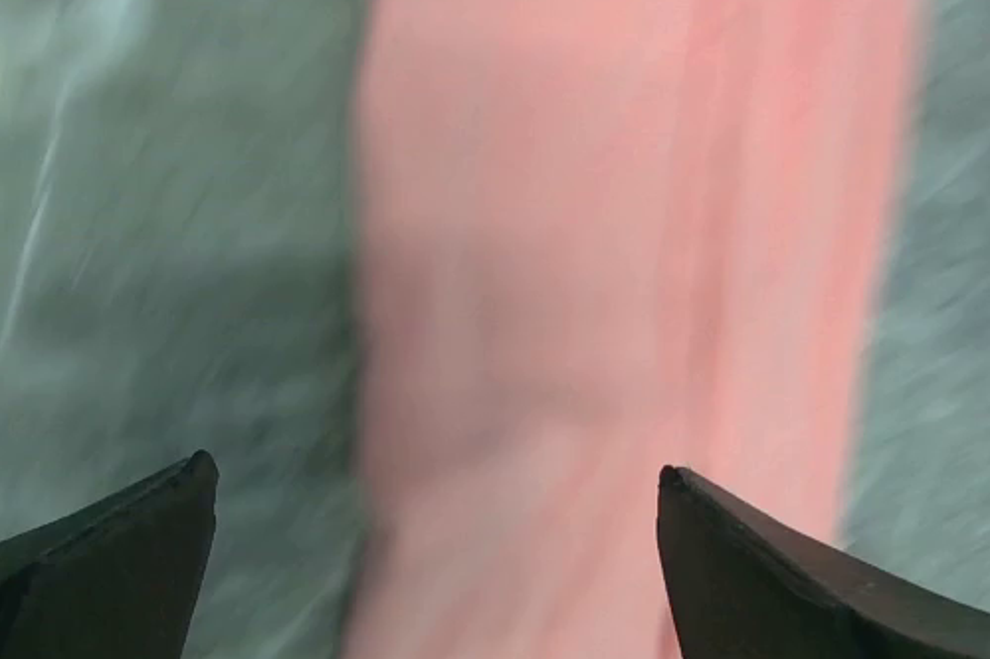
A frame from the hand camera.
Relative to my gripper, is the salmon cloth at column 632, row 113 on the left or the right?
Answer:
right
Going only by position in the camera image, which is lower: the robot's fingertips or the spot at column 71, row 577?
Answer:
the spot at column 71, row 577
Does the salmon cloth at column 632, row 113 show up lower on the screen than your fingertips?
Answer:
no
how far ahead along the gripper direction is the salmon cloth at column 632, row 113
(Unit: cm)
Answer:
14.4
